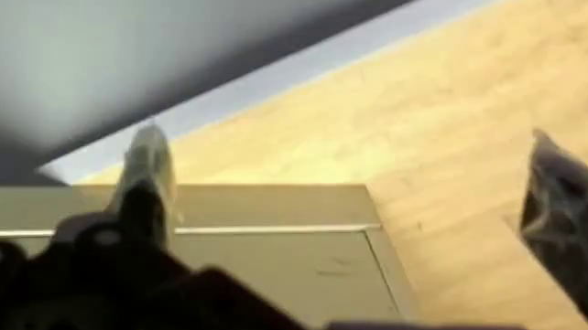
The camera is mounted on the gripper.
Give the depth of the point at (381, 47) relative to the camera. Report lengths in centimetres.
The camera is 39.5 centimetres from the point at (381, 47).
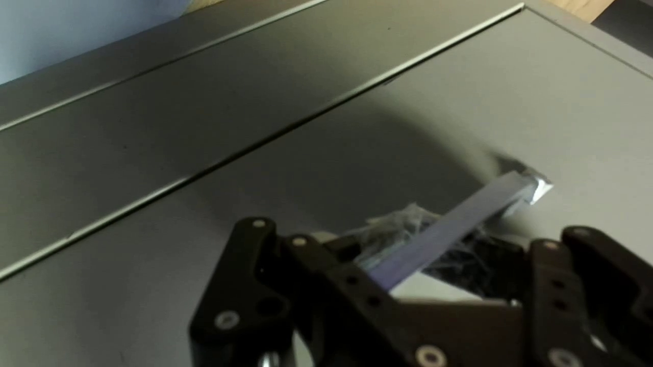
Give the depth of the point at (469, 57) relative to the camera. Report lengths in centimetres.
The camera is 22.4 centimetres from the point at (469, 57).
